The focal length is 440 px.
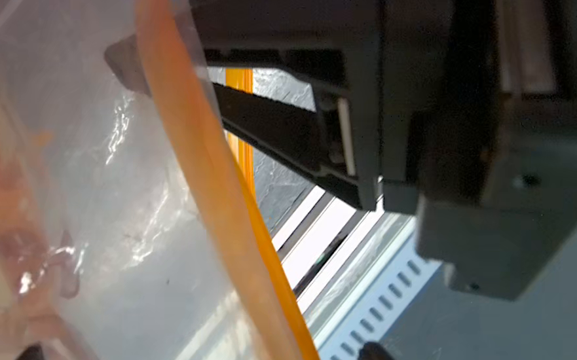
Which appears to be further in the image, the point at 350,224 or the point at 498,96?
the point at 350,224

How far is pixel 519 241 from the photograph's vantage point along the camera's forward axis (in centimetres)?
9.2

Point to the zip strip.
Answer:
(190, 135)

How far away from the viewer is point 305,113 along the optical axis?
127 mm

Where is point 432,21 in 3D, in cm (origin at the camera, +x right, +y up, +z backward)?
(2.2, 2.3, -7.1)

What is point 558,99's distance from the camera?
0.069 meters

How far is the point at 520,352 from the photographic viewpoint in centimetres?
45.8

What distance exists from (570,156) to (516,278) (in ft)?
0.132

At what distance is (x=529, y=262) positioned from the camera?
0.320 ft

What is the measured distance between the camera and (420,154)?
0.308ft

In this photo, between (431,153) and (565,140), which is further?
(431,153)

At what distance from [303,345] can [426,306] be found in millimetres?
313

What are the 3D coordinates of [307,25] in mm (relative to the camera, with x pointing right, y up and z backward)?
(3, 27, -83)

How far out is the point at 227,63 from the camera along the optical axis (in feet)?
0.346

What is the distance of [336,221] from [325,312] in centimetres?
6.6

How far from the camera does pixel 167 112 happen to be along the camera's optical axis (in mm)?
100

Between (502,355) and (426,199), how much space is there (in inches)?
16.27
